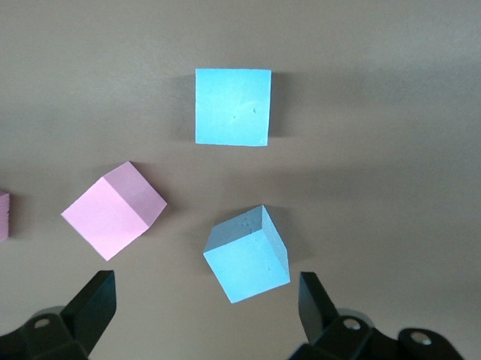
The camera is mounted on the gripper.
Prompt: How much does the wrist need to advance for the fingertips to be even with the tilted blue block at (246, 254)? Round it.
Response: about 12 cm

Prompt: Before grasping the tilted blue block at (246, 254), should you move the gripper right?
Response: yes

